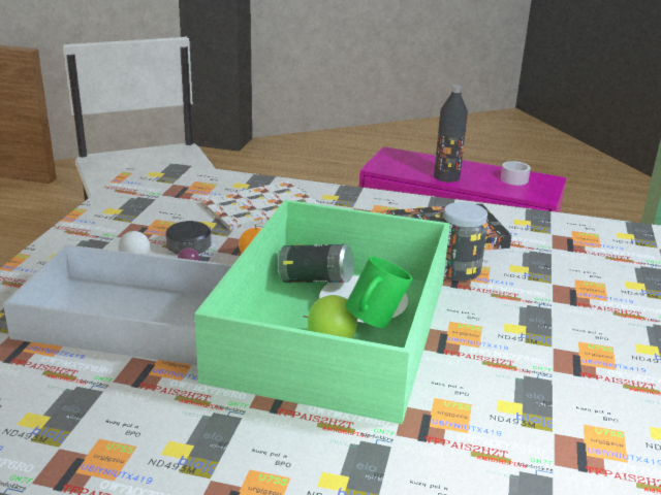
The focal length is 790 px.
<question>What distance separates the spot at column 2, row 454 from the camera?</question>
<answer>1.002 metres</answer>
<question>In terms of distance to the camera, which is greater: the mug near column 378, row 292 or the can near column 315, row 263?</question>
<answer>The can</answer>
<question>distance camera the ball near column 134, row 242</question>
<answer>1.417 metres</answer>
